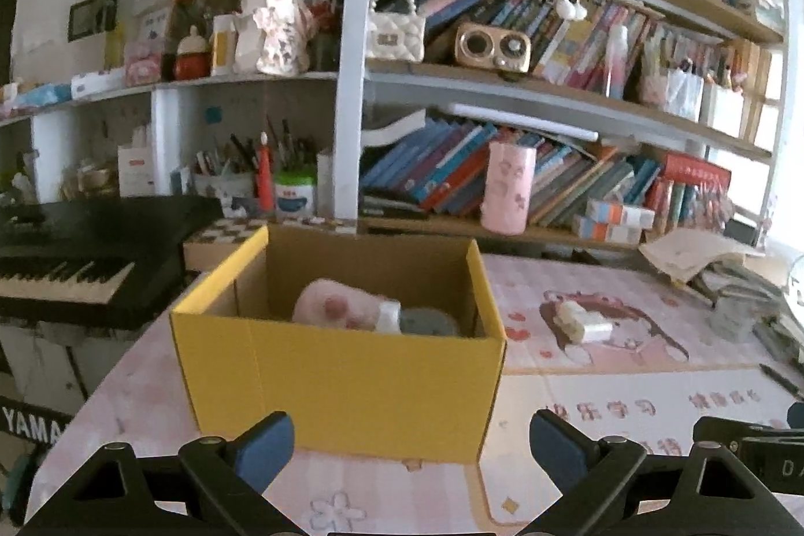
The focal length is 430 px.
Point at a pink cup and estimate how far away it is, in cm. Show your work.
Pixel: (509, 175)
Opposite edges: (486, 186), (530, 192)
Size in the image = sqrt((530 - 486)^2 + (192 - 186)^2) = 44 px
Real size ≈ 8.2 cm
Distance from the camera = focal length * real size / size in the image = 430 * 8.2 / 44 = 80.1 cm
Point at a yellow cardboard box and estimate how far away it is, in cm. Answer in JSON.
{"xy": [355, 392], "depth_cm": 29.9}
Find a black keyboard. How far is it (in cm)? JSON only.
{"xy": [95, 261], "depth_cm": 57.7}
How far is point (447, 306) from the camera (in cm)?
49.7
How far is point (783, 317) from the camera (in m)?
0.551
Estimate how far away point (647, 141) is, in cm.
92.0
